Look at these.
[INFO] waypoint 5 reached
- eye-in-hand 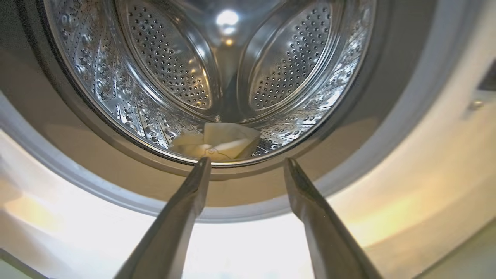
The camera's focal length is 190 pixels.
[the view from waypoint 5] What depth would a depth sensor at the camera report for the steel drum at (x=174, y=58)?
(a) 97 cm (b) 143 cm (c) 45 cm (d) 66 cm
(c)
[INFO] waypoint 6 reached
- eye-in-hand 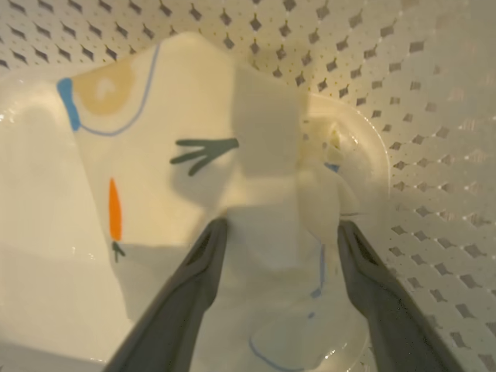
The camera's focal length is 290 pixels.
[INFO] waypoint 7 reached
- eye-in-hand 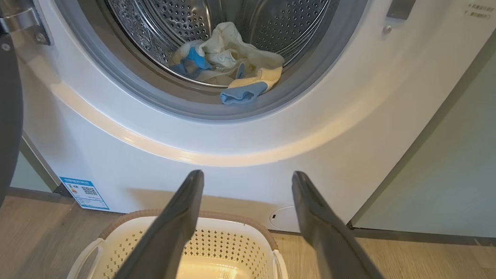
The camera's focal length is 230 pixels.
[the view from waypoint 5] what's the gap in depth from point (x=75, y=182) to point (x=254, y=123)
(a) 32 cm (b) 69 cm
(a)
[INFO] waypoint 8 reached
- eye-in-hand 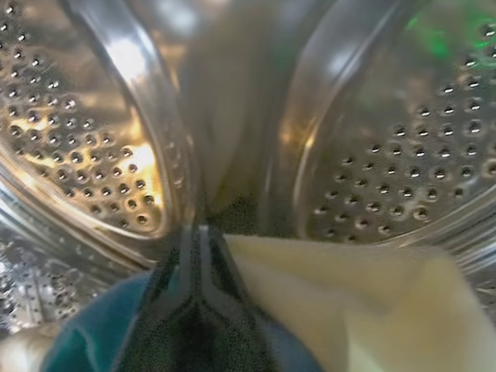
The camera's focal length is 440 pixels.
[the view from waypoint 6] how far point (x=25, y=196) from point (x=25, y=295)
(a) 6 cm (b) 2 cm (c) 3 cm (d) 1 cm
(a)
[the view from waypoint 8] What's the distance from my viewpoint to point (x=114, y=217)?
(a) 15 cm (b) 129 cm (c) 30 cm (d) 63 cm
(c)
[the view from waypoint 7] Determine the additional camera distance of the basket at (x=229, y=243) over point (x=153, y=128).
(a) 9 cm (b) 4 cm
(a)
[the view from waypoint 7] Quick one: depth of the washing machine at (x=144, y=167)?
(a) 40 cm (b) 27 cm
(a)
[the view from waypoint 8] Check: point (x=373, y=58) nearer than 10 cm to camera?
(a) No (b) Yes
(a)
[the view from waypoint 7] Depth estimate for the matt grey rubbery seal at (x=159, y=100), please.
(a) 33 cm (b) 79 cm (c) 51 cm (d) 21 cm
(a)
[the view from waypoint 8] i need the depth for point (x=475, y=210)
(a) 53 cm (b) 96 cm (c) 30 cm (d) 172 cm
(c)
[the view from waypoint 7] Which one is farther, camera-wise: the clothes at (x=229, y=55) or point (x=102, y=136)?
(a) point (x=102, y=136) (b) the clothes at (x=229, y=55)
(b)
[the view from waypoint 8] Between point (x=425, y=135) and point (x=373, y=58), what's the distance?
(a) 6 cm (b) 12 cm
(a)
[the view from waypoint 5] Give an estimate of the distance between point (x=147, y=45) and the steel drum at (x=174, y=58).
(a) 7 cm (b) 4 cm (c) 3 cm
(a)
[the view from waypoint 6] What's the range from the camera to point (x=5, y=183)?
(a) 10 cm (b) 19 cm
(b)
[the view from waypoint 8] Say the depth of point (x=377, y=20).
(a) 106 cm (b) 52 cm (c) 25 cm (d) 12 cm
(c)
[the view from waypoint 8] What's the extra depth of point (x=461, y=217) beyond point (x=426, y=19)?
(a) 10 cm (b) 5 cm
(b)
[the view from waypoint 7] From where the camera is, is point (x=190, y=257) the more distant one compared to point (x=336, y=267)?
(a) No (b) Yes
(b)
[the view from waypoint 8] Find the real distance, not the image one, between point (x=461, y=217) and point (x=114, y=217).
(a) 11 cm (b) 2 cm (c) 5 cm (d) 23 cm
(d)
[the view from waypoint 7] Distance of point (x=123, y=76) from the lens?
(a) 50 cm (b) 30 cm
(b)
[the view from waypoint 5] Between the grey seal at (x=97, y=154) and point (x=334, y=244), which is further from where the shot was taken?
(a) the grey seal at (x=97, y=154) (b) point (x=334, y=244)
(a)
